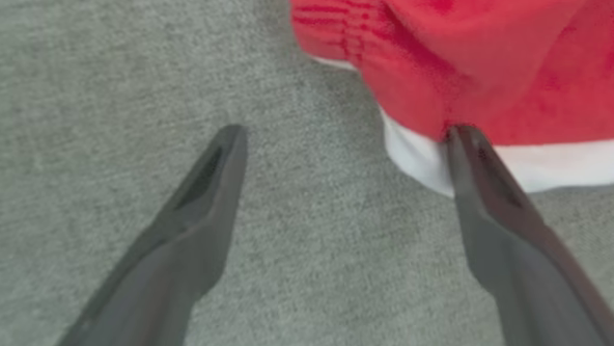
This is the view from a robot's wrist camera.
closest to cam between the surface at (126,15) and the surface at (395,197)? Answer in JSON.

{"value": "surface at (126,15)"}

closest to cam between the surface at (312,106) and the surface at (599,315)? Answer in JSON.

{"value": "surface at (599,315)"}

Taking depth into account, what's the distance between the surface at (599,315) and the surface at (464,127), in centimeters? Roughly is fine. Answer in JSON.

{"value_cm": 4}

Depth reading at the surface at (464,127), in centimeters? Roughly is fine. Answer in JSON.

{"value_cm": 10}

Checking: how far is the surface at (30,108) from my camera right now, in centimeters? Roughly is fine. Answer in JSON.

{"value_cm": 9}

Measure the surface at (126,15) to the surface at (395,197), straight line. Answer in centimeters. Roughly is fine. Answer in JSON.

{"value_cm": 7}

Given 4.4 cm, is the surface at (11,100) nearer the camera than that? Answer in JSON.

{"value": false}

